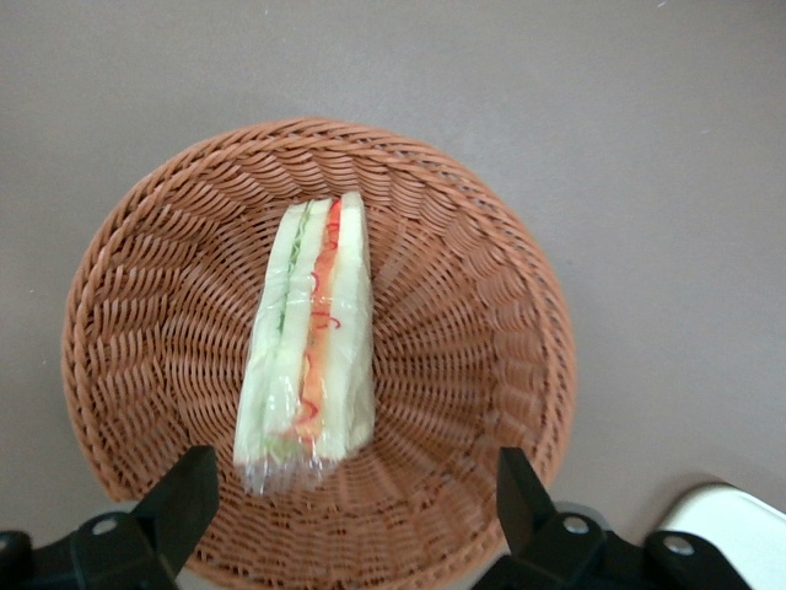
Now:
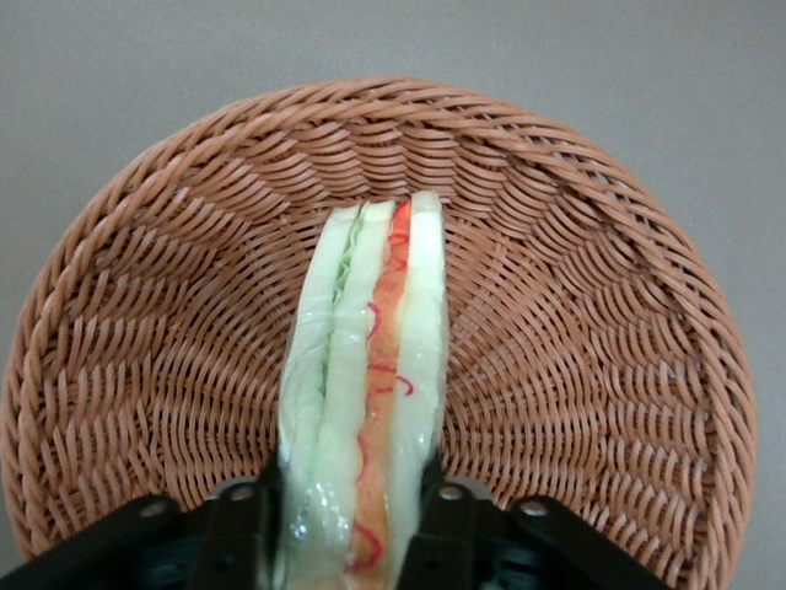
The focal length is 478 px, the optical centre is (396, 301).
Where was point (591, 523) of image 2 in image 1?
[488, 422]
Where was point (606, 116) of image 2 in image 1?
[478, 119]
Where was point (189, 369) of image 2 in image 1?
[187, 331]
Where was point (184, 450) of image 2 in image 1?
[190, 390]
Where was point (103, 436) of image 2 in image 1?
[132, 383]
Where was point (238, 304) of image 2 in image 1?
[217, 281]
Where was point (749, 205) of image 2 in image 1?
[593, 179]
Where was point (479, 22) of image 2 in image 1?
[375, 56]
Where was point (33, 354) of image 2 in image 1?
[79, 326]
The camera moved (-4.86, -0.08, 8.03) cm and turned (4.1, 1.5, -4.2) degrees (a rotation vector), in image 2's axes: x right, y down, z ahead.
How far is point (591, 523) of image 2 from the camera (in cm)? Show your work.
Same point in image 1: (488, 422)
Lens distortion: small
Without the rotation = (488, 422) rotated by (-4.1, -1.5, 4.2) degrees = (466, 465)
Parallax in x = 466 - 591 = -125 px
Pixels from centre = 466 - 396 = 70 px
Depth = (focal length × move right - pixels from centre × move ahead) / parallax = (478 × (-4.86) - 70 × 8.03) / (-125) = (-2323.08 - 562.1) / (-125) = -2885.18 / (-125) = 23.1 cm
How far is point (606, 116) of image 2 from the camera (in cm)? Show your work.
Same point in image 1: (478, 119)
Lens distortion: small
Without the rotation = (478, 119) rotated by (-4.1, -1.5, 4.2) degrees = (475, 164)
Parallax in x = 475 - 606 = -131 px
Pixels from centre = 475 - 396 = 79 px
Depth = (focal length × move right - pixels from centre × move ahead) / parallax = (478 × (-4.86) - 79 × 8.03) / (-131) = (-2323.08 - 634.37) / (-131) = -2957.45 / (-131) = 22.6 cm
